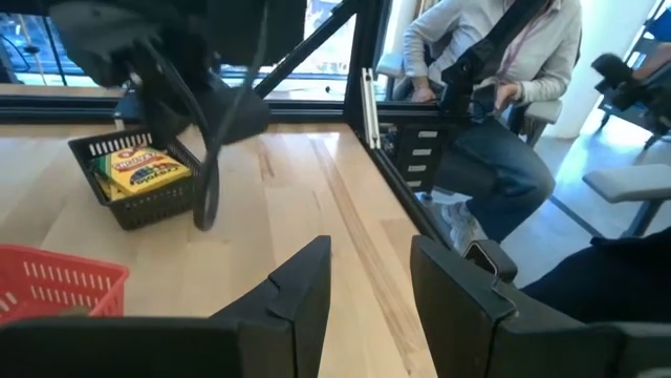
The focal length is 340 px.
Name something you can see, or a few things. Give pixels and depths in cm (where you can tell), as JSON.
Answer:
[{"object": "black basket", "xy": [125, 205], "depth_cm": 35.2}, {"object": "seated person", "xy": [486, 159]}]

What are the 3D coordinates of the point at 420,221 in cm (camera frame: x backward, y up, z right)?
(-45.3, -3.8, 11.0)

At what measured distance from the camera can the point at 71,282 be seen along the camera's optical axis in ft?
0.91

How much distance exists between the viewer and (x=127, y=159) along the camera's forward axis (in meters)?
0.41

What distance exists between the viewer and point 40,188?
41.8 centimetres

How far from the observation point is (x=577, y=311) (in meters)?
0.72

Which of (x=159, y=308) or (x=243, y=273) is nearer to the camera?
(x=159, y=308)

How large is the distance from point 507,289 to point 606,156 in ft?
11.63

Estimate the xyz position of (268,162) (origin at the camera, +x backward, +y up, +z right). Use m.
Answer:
(-0.535, 0.047, -0.110)

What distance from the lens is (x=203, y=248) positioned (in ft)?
1.22

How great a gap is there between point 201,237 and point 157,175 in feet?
0.29

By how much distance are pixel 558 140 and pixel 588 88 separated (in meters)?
0.49

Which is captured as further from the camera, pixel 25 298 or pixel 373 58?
pixel 373 58

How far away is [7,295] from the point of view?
0.914ft

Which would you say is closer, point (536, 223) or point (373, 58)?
point (373, 58)

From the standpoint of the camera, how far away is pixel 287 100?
0.69 meters

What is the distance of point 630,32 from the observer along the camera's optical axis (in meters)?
2.73

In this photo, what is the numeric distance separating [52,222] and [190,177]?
6.19 inches
